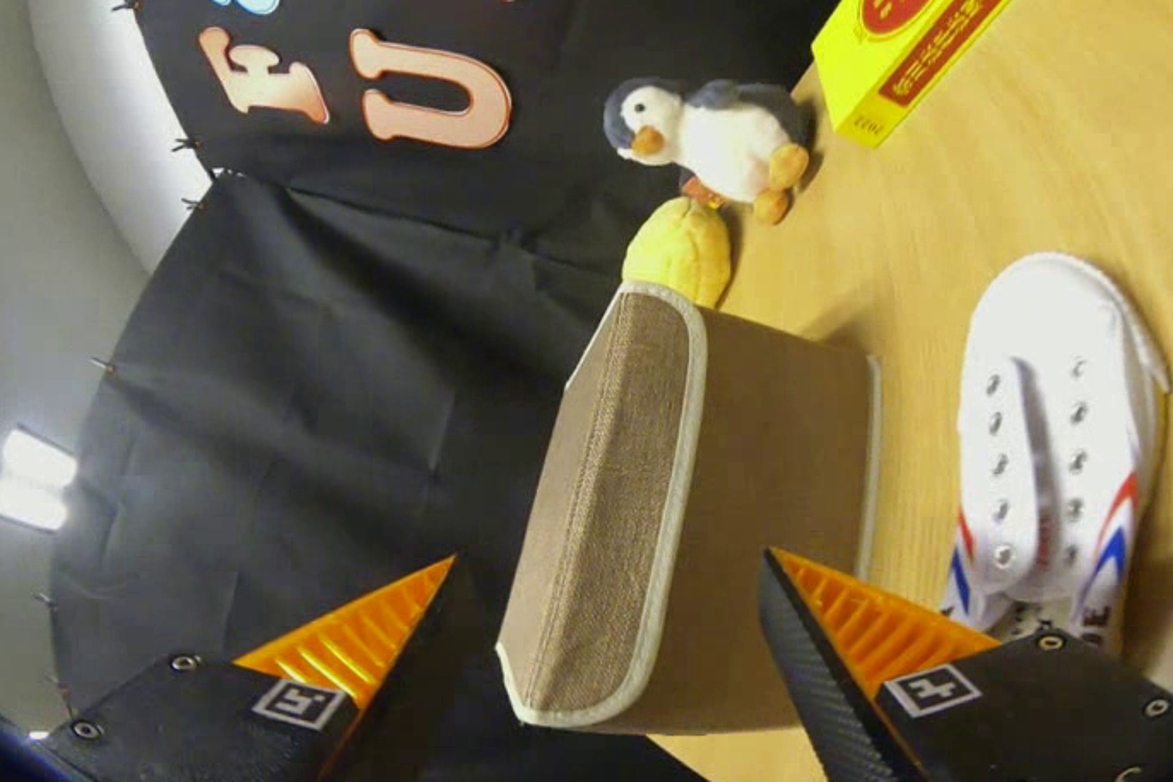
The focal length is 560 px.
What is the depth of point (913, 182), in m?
0.322
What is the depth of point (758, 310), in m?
0.532
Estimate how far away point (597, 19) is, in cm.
63.7
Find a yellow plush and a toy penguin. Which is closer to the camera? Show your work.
Yellow plush: pixel (679, 248), depth ≈ 60.5 cm
Toy penguin: pixel (724, 134), depth ≈ 50.0 cm
Depths: 50.0 < 60.5
Answer: toy penguin
